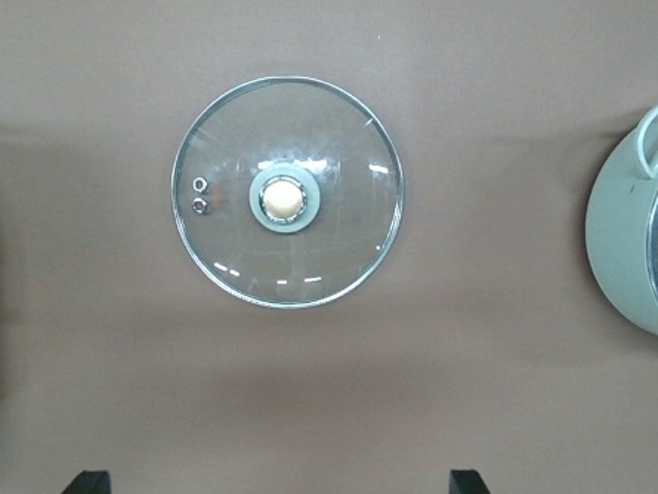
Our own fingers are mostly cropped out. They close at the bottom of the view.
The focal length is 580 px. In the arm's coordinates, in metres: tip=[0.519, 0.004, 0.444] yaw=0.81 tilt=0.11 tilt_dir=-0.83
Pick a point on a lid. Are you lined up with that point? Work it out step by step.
Lid: pixel (289, 172)
Spot straight below the gripper: (311, 241)
Gap right in the image ≈ -0.020 m
Gap up in the image ≈ 0.073 m
Image right, in the arm's axes = (cos(yaw), sin(yaw)) = (cos(0.81), sin(0.81)) = (0.689, 0.724)
Image up, in the arm's axes = (-sin(yaw), cos(yaw)) = (-0.724, 0.689)
Move = gap right × image right + gap up × image up = -0.020 × (0.689, 0.724) + 0.073 × (-0.724, 0.689) = (-0.067, 0.036) m
Goal = tip + move = (0.519, 0.004) + (-0.067, 0.036) = (0.452, 0.040) m
Distance to move = √((-0.067)² + 0.036²) = 0.076 m
Lined up (within 0.02 m)? 0.076 ≥ 0.02, so no
